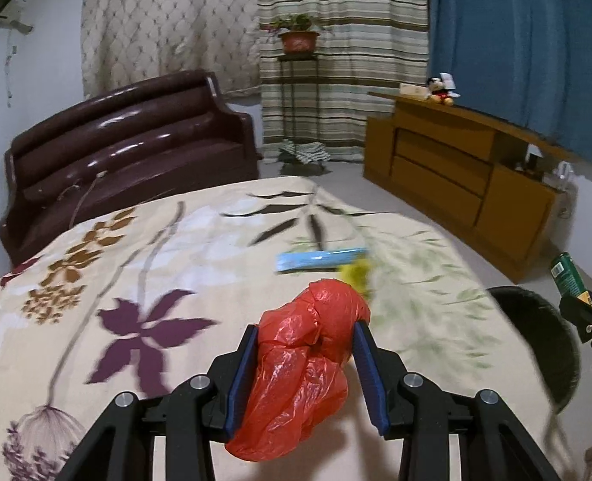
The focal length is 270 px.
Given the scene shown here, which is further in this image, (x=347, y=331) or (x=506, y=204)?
(x=506, y=204)

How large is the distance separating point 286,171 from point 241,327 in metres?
2.030

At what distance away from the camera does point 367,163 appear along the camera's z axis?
6.122ft

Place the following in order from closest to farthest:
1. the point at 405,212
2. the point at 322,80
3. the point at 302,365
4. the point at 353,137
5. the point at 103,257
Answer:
the point at 302,365, the point at 103,257, the point at 405,212, the point at 322,80, the point at 353,137

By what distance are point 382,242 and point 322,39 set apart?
2193 mm

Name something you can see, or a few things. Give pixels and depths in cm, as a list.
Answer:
- bed (86, 277): 25.3 cm
- red bag (302, 376): 9.4 cm

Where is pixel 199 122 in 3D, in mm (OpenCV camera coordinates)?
(-778, -965, 1884)

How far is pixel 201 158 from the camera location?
62.05 inches

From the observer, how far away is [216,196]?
0.438m

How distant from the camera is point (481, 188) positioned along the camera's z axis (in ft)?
3.429

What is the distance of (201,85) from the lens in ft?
6.152

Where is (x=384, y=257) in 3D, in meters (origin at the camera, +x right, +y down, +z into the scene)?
(0.090, 0.017, 0.260)

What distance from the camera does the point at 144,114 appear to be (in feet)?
5.399

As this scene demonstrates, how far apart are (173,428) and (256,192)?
407 mm

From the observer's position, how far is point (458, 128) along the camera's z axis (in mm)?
1034

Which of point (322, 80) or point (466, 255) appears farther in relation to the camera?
point (322, 80)

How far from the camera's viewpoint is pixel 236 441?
7.4 centimetres

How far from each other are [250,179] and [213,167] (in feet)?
1.074
